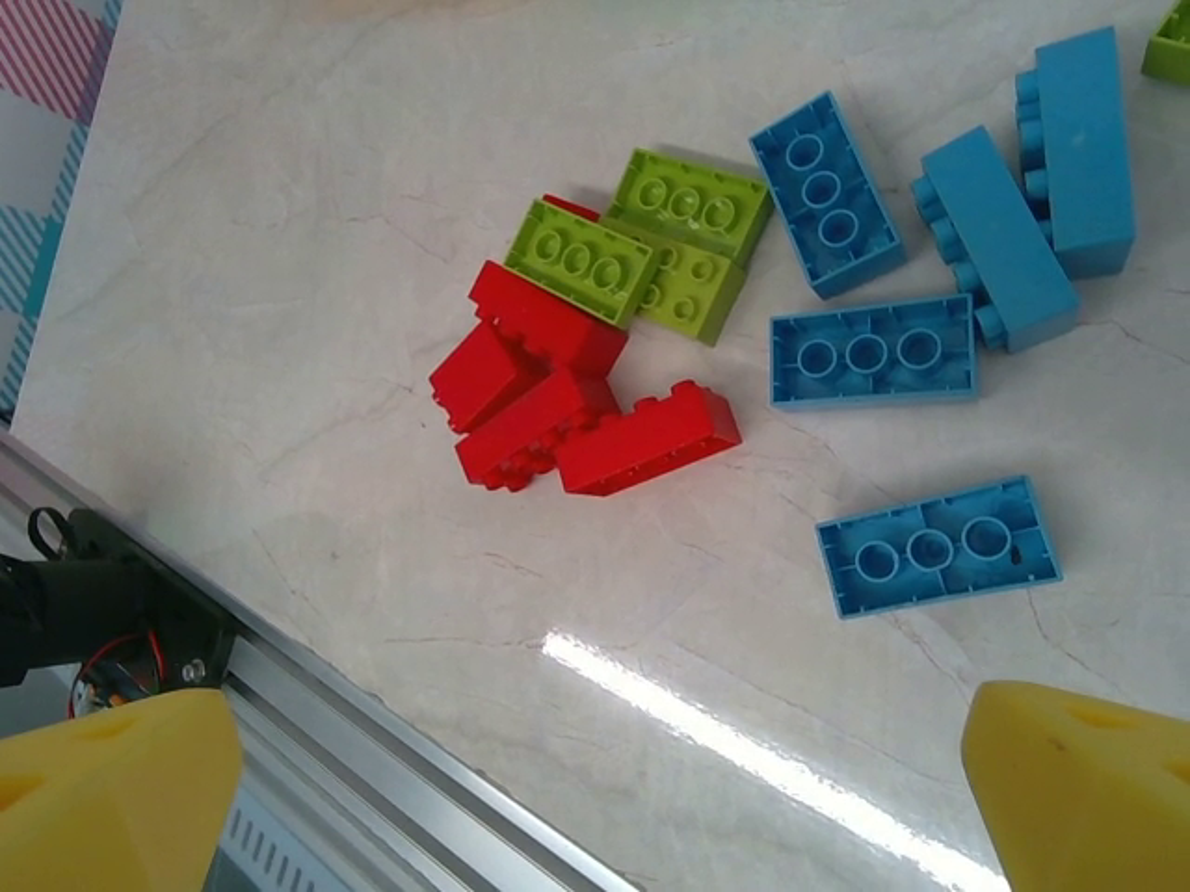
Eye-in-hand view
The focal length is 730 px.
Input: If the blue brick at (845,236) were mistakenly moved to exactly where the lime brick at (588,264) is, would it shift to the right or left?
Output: Left.
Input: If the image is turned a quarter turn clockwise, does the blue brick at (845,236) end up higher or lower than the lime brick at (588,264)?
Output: Lower.
